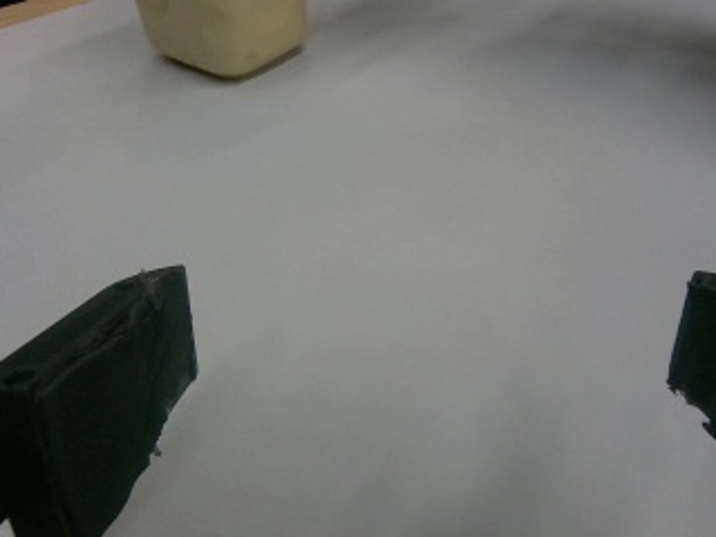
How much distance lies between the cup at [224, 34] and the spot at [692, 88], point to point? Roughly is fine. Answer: Approx. 30 cm
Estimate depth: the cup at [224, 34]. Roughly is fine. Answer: Approx. 28 cm
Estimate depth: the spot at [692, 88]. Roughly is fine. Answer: Approx. 31 cm
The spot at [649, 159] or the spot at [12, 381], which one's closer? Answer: The spot at [12, 381]
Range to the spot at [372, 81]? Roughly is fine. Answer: Approx. 31 cm
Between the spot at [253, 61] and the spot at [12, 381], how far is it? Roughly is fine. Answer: Approx. 28 cm
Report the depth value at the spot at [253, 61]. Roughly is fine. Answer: Approx. 30 cm
